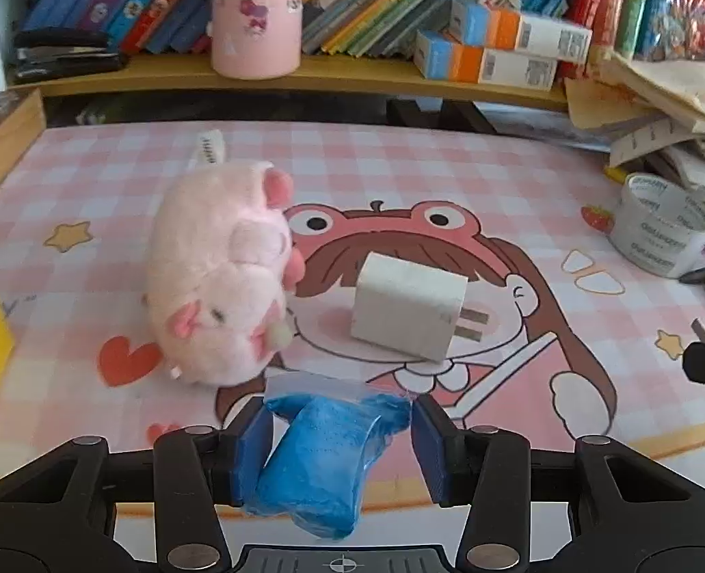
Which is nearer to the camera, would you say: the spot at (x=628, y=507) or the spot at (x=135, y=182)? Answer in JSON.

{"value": "spot at (x=628, y=507)"}

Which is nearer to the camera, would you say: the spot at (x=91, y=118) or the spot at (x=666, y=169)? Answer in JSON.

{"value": "spot at (x=666, y=169)"}

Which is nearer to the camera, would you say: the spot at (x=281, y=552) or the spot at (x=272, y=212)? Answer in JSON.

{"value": "spot at (x=281, y=552)"}

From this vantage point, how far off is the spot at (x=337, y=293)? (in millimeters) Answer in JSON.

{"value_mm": 283}

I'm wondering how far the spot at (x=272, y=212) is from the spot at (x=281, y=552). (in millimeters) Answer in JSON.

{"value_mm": 181}

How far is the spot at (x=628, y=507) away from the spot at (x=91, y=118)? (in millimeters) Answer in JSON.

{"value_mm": 546}

